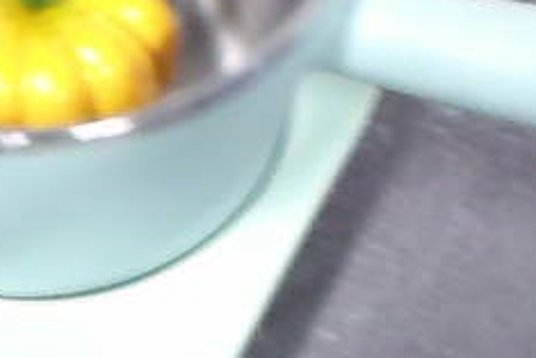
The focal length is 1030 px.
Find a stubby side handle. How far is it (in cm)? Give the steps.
Position in the image: (507, 60)
Edges: (481, 113), (503, 2)
Span in pixels = √((503 − 481)² + (113 − 2)²) = 113 px
Physical span ≈ 2.9 cm
Distance = focal length × physical span / span in pixels = 1030 × 2.9 / 113 = 26.4 cm
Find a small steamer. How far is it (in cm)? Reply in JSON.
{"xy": [85, 174], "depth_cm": 22.8}
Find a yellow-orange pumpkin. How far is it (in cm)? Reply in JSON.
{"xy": [33, 21], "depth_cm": 26.8}
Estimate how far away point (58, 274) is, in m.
0.276
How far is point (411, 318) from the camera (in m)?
0.352
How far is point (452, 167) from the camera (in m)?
0.382
